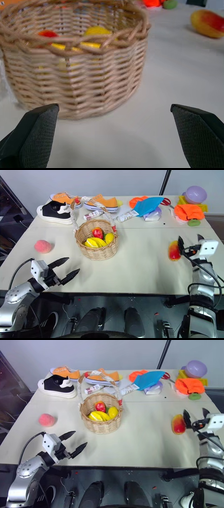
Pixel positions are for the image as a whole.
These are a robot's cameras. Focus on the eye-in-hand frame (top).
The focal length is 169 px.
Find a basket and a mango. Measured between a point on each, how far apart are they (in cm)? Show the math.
Basket: at (74, 80), depth ≈ 16.7 cm
Mango: at (211, 23), depth ≈ 40.0 cm
Gap in the image plane ≈ 33.7 cm
Depth gap = 40.0 − 16.7 = 23.3 cm
Distance = √(gap in the image plane² + depth gap²) = √(33.7² + 23.3²) = 41.0 cm
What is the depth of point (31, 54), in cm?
14.9
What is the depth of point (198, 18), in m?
0.424
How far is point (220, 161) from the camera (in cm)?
6.1
